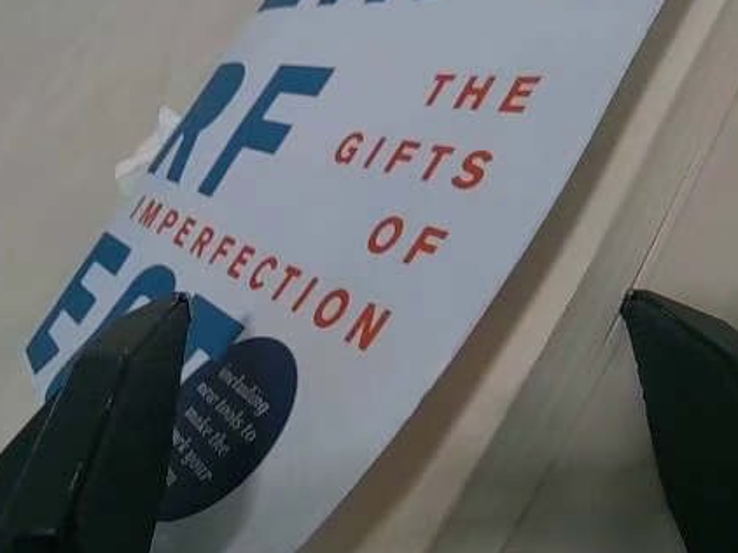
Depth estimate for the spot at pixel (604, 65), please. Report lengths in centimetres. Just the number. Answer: 10.5
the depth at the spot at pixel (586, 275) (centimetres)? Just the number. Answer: 10.6
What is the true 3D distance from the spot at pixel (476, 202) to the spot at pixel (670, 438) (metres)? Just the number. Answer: 0.041
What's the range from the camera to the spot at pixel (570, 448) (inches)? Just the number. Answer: 4.3
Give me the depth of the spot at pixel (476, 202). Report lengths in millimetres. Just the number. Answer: 107
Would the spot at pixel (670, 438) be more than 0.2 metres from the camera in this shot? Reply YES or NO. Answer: NO
